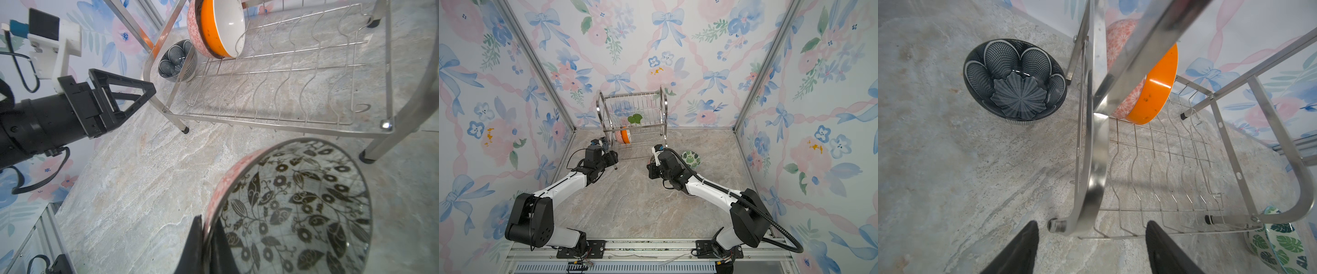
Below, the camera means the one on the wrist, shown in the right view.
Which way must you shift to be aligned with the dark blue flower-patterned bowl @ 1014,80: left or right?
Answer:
left
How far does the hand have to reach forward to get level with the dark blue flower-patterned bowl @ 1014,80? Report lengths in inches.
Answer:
around 7.2 inches
